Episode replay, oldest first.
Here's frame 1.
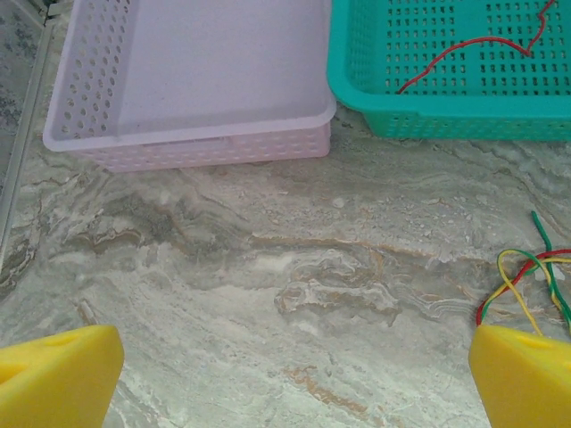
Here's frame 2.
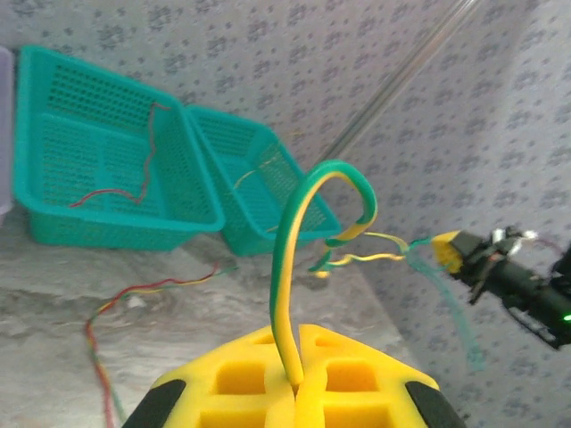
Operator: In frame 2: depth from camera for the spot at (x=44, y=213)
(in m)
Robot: About 0.364 metres.
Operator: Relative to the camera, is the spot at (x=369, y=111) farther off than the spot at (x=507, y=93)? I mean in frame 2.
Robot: Yep.
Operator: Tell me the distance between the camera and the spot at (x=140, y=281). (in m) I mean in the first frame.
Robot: About 0.336 metres.
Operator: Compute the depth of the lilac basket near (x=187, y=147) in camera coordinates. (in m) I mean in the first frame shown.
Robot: About 0.310 metres.
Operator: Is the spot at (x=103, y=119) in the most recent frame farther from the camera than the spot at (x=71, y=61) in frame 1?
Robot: Yep.
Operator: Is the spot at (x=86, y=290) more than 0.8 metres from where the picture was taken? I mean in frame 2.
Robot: Nope.
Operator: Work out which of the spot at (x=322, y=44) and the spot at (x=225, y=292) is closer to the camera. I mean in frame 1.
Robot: The spot at (x=225, y=292).
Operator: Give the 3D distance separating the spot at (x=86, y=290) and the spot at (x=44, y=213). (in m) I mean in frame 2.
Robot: About 0.127 metres.
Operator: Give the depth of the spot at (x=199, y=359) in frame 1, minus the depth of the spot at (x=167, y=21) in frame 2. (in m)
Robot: -0.299 metres.
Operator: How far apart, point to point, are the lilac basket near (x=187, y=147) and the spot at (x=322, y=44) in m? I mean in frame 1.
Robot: About 0.191 metres.
